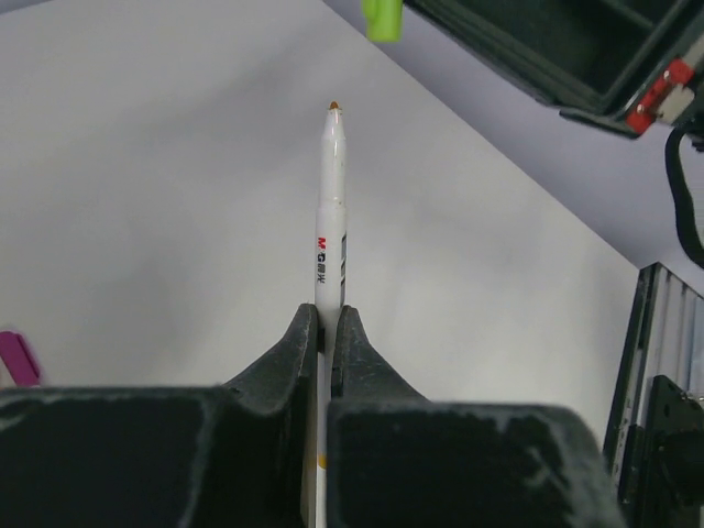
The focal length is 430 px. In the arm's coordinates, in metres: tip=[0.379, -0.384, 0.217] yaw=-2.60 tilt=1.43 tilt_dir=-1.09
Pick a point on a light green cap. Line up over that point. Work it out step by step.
Light green cap: at (382, 21)
Spot straight below the gripper: (252, 426)
Gap right in the picture ≈ -0.017 m, ignoring height (the point only appears right of the landing spot because of the viewpoint)
Gap up in the picture ≈ 0.070 m
Picture right, in the arm's axes = (cos(yaw), sin(yaw)) = (cos(-2.60), sin(-2.60)) = (-0.857, -0.516)
Picture up, in the arm's axes = (-sin(yaw), cos(yaw)) = (0.516, -0.857)
Move = gap right · picture right + gap up · picture up = -0.017 · (-0.857, -0.516) + 0.070 · (0.516, -0.857) = (0.051, -0.051) m
New position = tip + move = (0.379, -0.384) + (0.051, -0.051) = (0.430, -0.435) m
Distance to move = √(0.051² + (-0.051)²) = 0.072 m
Lined up before moving (within 0.02 m)? 0.072 ≥ 0.02, so no
